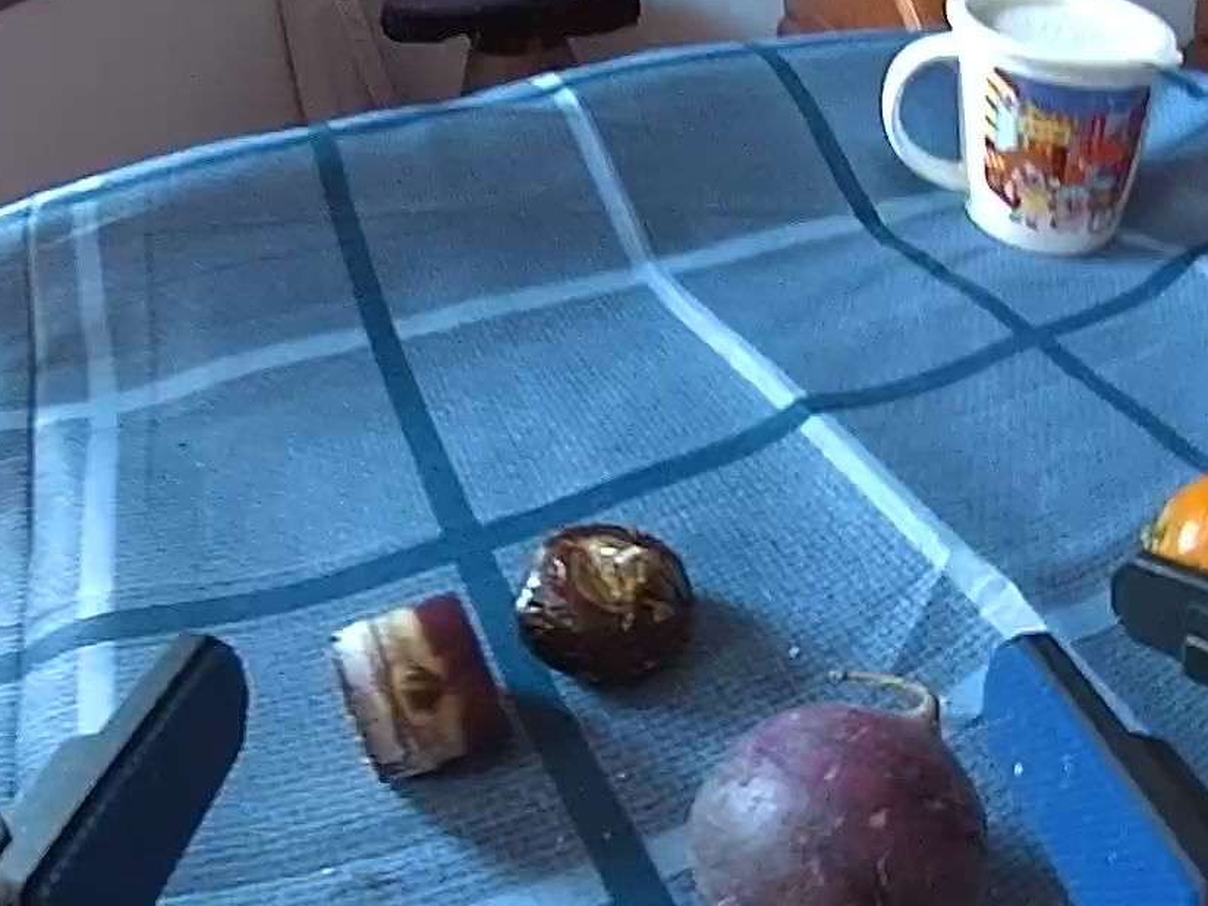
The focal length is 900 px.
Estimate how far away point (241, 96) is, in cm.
197.4
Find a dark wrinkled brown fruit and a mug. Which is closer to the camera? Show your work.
Dark wrinkled brown fruit: pixel (607, 595), depth ~ 18.9 cm
Mug: pixel (1056, 66), depth ~ 28.7 cm
Compare the depths: 18.9 < 28.7
Closer to the camera: dark wrinkled brown fruit
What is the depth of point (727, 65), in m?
0.389
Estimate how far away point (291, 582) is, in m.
0.222
